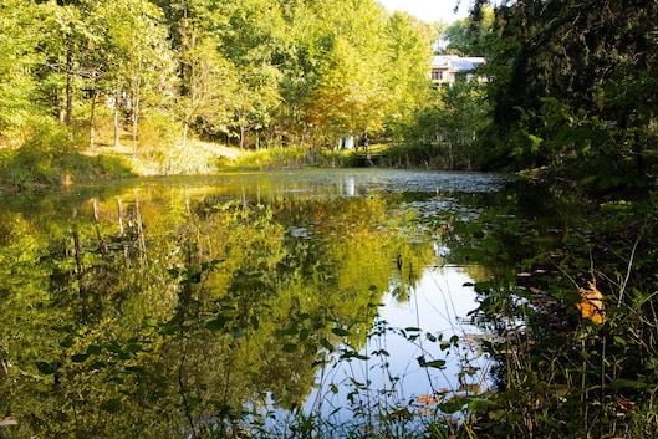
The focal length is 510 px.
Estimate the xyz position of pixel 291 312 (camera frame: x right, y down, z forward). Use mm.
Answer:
(-343, 850, 4654)

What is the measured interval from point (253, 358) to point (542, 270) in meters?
3.58

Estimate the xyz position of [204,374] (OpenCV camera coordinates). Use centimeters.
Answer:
(-84, 105, 343)

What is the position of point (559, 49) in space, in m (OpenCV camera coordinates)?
(2.18, -1.62, 4.96)

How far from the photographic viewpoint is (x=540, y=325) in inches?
141

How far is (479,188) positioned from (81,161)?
16.5 m

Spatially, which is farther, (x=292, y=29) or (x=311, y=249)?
(x=292, y=29)

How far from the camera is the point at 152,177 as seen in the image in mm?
24695

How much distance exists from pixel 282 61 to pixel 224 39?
4.90m

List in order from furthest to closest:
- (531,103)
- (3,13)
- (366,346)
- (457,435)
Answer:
(3,13), (531,103), (366,346), (457,435)

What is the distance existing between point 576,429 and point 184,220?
9144 mm

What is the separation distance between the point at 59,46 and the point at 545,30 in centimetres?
2327

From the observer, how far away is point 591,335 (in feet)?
8.59

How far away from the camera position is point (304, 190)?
1739 centimetres

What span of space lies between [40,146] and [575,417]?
810 inches

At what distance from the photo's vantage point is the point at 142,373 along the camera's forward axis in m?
2.63

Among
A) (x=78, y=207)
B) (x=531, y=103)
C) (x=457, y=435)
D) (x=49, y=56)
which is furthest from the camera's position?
(x=49, y=56)

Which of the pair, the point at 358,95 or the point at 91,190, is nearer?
the point at 91,190

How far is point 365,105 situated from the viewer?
123ft

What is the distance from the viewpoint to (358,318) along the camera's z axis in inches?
170

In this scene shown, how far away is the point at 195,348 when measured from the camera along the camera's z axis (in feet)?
12.6

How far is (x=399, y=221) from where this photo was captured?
31.6 feet

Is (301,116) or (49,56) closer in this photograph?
(49,56)
